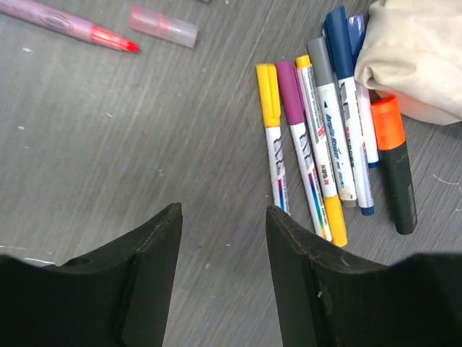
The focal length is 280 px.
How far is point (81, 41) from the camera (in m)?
0.166
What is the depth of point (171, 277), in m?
0.122
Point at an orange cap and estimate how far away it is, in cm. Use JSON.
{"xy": [390, 134], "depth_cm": 19.6}
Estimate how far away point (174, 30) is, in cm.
16.6
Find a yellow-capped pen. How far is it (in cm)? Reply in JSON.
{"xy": [267, 76], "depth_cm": 18.0}
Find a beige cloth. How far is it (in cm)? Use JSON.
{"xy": [409, 59], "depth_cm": 15.8}
